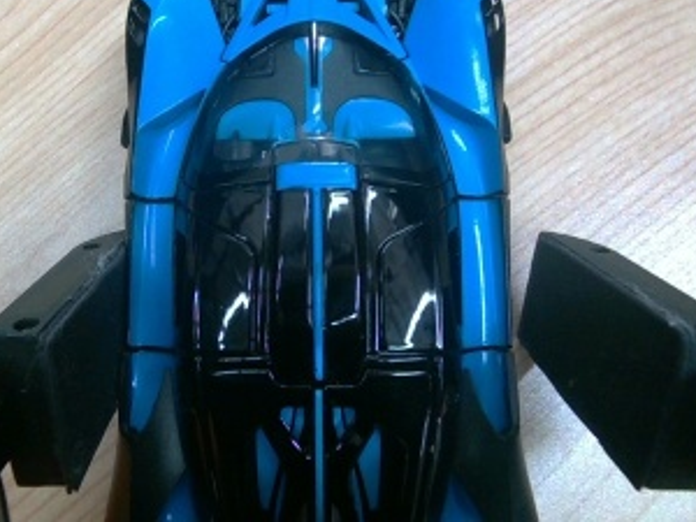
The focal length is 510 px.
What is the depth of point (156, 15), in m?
0.082
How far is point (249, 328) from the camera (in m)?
0.070
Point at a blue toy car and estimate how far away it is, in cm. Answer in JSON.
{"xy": [319, 404], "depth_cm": 6.7}
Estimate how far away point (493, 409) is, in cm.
7.0
